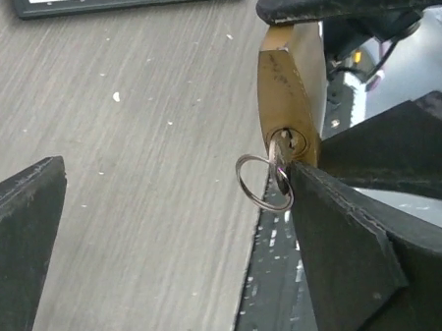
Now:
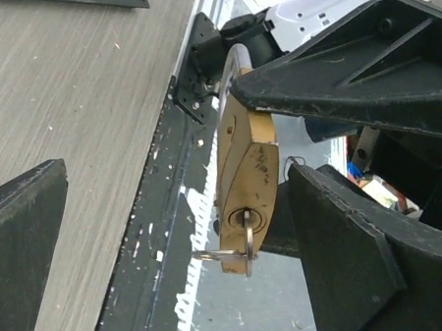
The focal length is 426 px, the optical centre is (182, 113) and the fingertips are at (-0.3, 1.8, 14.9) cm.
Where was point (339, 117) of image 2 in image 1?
[367, 8]
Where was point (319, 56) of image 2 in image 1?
out of view
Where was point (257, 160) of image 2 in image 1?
[273, 70]
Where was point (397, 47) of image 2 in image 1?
out of view
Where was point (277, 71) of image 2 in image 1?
out of view
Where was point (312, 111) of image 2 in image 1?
[335, 9]
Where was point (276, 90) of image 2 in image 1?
out of view
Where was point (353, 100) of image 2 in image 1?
out of view
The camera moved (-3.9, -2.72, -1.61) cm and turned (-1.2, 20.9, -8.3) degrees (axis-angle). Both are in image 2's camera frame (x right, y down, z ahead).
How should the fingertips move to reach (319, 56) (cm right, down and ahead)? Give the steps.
Same point in image 1: out of view, so can't triangulate
Estimated depth ≈ 16.4 cm
Right of the camera = (x − centre x) × depth ÷ focal length = (319 − 182) × 16.4 ÷ 426 = 5.3 cm
Down from the camera = (y − centre y) × depth ÷ focal length = (56 − 113) × 16.4 ÷ 426 = -2.2 cm
Offset = (right, down, depth) − fingertips = (5.3, -2.2, 16.4) − (-0.3, 1.8, 14.9) = (5.6, -4.0, 1.5) cm
Between the fingers? no
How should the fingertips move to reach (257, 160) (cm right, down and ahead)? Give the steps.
Same point in image 1: (273, 70)
Lens distortion: small
Without the rotation = (273, 70) rotated by (1.2, -20.9, 8.3) degrees = (122, 64)
Parallax in x = 122 − 257 = -135 px
Pixels from centre = 122 − 182 = -60 px
Depth = (focal length × move right − pixels from centre × move ahead) ÷ parallax = (426 × (-3.9) − (-60) × (-1.61)) ÷ (-135) = (-1661.4 − 96.6) ÷ (-135) = -1758 ÷ (-135) = 13.0 cm
Right of the camera = (x − centre x) × depth ÷ focal length = (257 − 182) × 13.0 ÷ 426 = 2.3 cm
Down from the camera = (y − centre y) × depth ÷ focal length = (160 − 113) × 13.0 ÷ 426 = 1.4 cm
Offset = (right, down, depth) − fingertips = (2.3, 1.4, 13.0) − (-0.3, 1.8, 14.9) = (2.6, -0.4, -1.9) cm
Between the fingers? maybe
